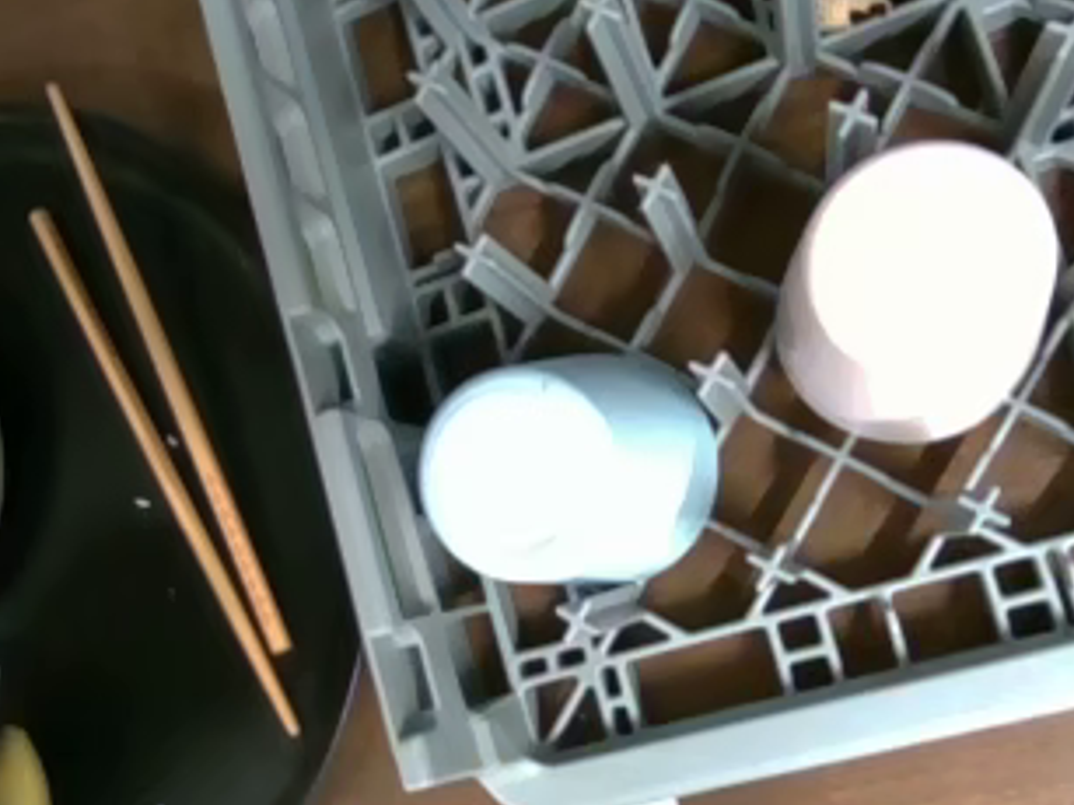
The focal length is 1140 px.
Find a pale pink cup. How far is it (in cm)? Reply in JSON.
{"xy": [918, 281], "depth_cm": 27.1}
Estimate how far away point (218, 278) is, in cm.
44.9
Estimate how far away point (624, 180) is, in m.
0.393
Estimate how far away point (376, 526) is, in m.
0.325
